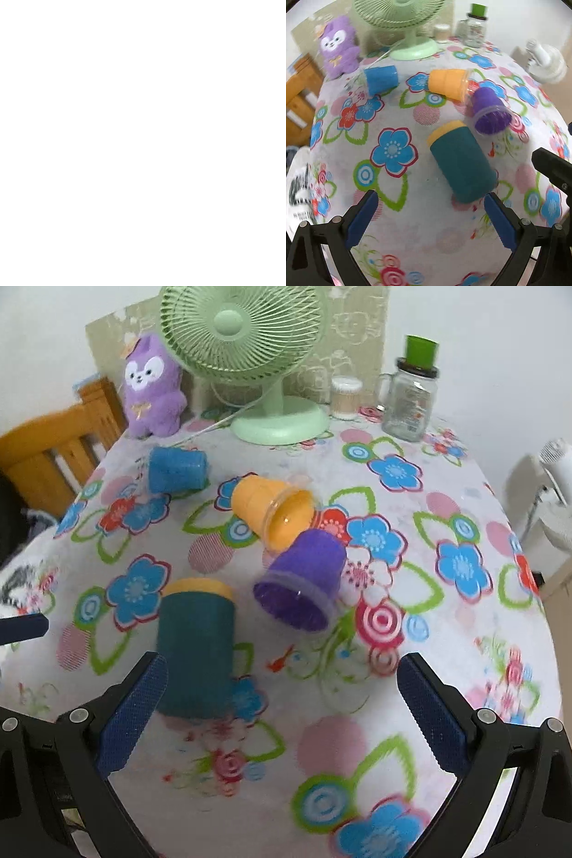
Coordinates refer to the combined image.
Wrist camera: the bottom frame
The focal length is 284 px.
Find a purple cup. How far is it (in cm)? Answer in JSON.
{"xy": [302, 583], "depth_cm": 19.8}
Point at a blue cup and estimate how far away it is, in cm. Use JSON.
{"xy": [176, 470], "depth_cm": 33.2}
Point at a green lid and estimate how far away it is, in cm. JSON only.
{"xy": [421, 352], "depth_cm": 28.7}
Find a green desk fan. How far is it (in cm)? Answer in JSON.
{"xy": [256, 353], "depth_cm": 26.4}
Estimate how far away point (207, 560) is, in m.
0.30
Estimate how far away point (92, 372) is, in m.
0.40
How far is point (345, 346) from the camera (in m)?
0.39
